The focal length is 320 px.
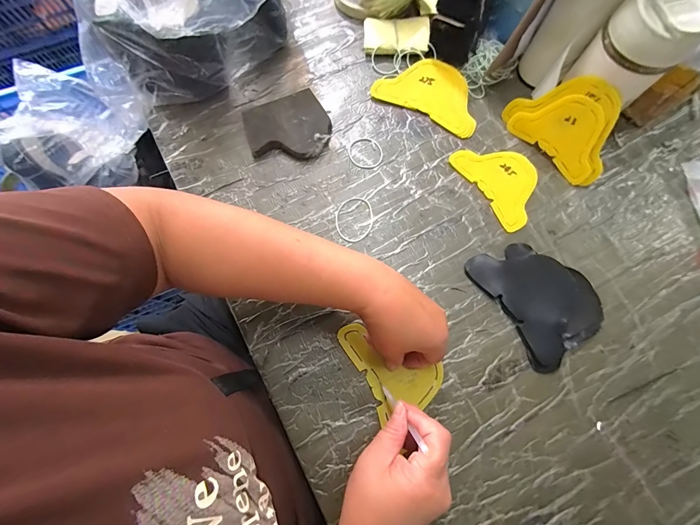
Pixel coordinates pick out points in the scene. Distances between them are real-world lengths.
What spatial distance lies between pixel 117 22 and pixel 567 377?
2.076 feet

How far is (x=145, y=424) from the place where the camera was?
0.20 m

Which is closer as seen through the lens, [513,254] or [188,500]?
[188,500]

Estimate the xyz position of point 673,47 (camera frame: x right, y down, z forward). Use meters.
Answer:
(0.307, -0.204, 0.304)

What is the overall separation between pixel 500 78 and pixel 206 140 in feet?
1.38

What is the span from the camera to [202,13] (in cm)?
31.7

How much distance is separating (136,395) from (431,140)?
1.380 feet

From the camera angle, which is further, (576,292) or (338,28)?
(338,28)

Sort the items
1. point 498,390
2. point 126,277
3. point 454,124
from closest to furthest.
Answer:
point 126,277, point 498,390, point 454,124

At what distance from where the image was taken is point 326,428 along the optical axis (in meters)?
0.35

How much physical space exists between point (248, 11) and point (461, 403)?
43.5 centimetres

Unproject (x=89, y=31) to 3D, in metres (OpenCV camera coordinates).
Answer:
(-0.294, -0.261, 0.375)

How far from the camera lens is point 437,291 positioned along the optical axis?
0.39 meters

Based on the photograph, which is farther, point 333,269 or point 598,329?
point 598,329

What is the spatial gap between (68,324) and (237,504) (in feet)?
0.54

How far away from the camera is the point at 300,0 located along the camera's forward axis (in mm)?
503

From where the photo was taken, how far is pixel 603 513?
323 millimetres

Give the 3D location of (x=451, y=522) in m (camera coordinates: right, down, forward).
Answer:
(0.103, 0.262, 0.324)

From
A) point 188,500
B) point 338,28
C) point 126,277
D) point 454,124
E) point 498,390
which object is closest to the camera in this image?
point 188,500

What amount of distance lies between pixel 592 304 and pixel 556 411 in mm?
129

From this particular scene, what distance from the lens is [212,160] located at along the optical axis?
43.2cm

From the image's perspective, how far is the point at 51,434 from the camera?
17.0 cm

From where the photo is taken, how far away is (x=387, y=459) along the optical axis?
0.26m
